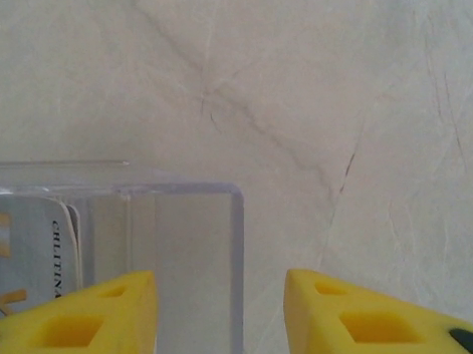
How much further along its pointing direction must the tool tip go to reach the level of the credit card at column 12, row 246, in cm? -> 2.3 cm or so.
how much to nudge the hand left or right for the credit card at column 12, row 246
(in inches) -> 2.4 in left, roughly.
